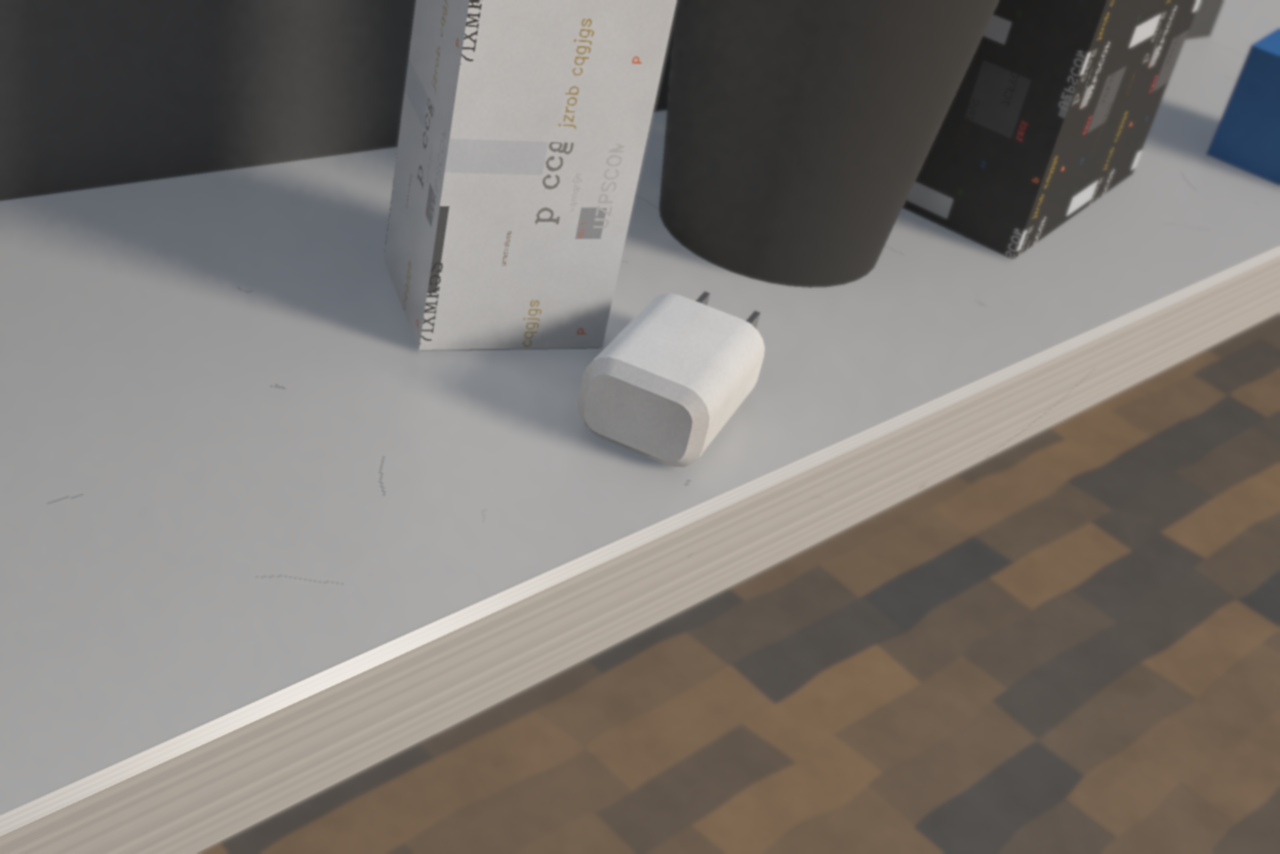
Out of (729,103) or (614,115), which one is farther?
(729,103)

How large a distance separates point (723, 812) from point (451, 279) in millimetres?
1132

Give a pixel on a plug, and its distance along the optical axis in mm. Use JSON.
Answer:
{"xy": [672, 378], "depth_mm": 351}

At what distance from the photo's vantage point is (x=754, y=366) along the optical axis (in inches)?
14.72

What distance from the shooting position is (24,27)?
37.6cm

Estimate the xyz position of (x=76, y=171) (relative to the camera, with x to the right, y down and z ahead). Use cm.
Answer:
(-13.3, -6.0, 40.4)

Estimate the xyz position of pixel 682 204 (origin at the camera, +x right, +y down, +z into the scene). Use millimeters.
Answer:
(11, -57, 438)

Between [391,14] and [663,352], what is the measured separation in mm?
134

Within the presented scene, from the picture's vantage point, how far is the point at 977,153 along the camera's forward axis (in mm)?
468

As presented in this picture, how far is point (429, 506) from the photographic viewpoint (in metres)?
0.333

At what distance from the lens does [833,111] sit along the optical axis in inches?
15.86

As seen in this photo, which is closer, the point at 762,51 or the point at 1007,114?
the point at 762,51

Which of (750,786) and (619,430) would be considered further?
(750,786)

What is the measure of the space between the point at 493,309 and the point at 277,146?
9.4 cm

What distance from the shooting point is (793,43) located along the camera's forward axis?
1.292ft

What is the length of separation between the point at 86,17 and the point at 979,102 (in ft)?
0.751

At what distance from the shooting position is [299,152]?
440mm

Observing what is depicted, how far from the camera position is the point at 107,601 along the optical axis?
0.294 m
